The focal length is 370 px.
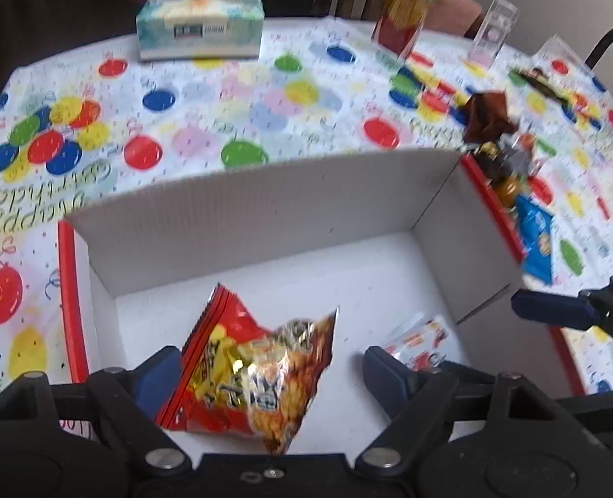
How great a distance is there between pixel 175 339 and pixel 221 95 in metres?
0.279

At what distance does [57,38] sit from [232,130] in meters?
2.136

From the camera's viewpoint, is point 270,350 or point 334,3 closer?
point 270,350

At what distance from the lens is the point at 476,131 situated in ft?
1.383

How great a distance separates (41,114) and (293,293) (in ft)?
1.185

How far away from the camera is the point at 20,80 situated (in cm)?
35.4

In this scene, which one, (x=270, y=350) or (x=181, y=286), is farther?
(x=181, y=286)

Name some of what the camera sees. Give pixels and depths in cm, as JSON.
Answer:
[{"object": "box", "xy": [262, 198], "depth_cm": 22.5}, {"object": "red snack bag", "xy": [262, 370], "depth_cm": 18.8}]

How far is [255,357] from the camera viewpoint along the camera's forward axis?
19.2cm

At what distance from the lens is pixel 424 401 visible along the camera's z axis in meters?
0.082

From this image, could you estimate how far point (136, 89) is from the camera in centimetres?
37.0

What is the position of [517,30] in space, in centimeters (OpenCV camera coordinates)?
(69.9, -71.2, 88.9)

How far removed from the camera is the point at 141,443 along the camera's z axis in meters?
0.059

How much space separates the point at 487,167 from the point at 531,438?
379 mm

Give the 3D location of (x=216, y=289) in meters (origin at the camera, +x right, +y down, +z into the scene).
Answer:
(-0.060, 0.027, 0.239)

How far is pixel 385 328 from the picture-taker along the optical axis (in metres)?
0.283

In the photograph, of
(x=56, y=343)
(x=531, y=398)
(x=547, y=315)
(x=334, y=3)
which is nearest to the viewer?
(x=531, y=398)

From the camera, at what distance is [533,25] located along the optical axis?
82.7 centimetres
